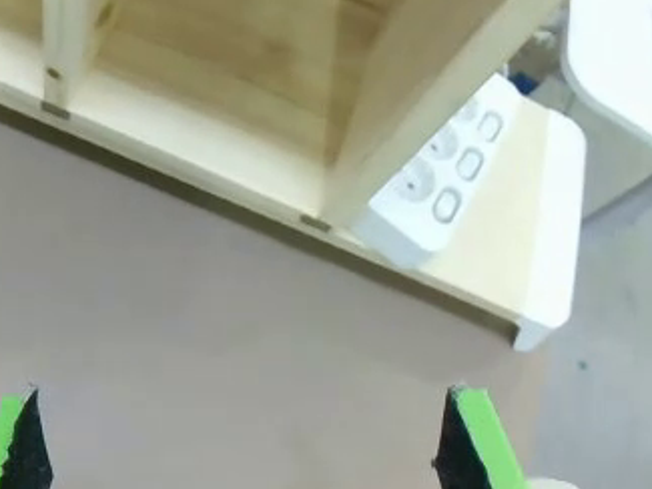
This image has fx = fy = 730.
At what distance from the camera does the point at (x=323, y=173) appear?
1) 23.5 cm
2) 49.4 cm
2

how far between the point at (x=358, y=25) and the small white power strip @ (x=448, y=175)
1) 7.5 cm
2) 26.7 cm
3) 14.2 cm
3

Of the two, the small white power strip @ (x=448, y=175) and the point at (x=598, y=155), which is closest to the camera?
1) the point at (x=598, y=155)
2) the small white power strip @ (x=448, y=175)
2

Tell me the distance from the camera to the point at (x=33, y=39).
1) 45.5 cm
2) 72.2 cm
3) 28.7 cm
1

At what distance from the camera does the point at (x=358, y=25) appear?
1) 114.6 cm
2) 54.8 cm
2

What's the distance from my viewpoint to the point at (x=87, y=307)?
1) 47.6 cm
2) 221.3 cm
3) 22.1 cm
4) 102.6 cm
1

